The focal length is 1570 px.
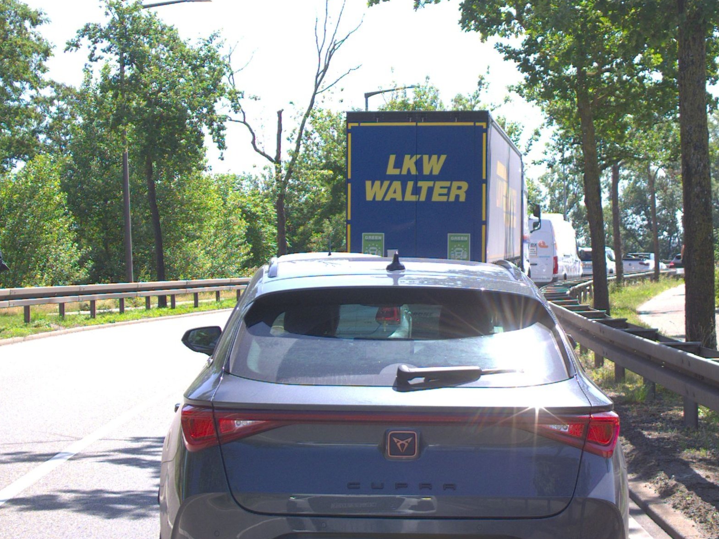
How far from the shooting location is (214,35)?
39472 millimetres

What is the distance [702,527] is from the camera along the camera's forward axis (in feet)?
26.9

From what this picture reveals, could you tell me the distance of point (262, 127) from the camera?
4961 centimetres

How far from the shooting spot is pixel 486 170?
28.0 metres

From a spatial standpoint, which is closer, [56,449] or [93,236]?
[56,449]

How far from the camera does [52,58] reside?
6523 cm

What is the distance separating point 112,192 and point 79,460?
135ft

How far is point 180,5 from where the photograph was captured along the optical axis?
45.9 meters

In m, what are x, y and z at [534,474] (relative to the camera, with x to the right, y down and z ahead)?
(0.55, 0.64, 4.96)

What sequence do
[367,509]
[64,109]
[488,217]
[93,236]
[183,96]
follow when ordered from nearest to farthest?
[367,509] → [488,217] → [183,96] → [93,236] → [64,109]

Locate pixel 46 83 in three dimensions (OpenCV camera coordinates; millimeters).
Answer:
(-12632, -7454, 63019)

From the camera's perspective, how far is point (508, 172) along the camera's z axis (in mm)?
29601

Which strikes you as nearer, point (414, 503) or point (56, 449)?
point (414, 503)

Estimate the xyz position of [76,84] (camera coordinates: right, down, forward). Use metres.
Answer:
(-11.72, -7.63, 64.84)

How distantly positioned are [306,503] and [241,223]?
56120mm

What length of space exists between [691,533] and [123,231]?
46535 mm

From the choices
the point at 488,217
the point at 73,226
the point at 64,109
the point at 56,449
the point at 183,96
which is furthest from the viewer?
the point at 64,109

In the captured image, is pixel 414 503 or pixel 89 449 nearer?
pixel 414 503

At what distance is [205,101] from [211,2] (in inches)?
361

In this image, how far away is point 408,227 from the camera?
2821 centimetres

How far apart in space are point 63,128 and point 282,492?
60384 mm

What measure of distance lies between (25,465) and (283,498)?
6.11 m

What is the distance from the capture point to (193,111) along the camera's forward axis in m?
38.1
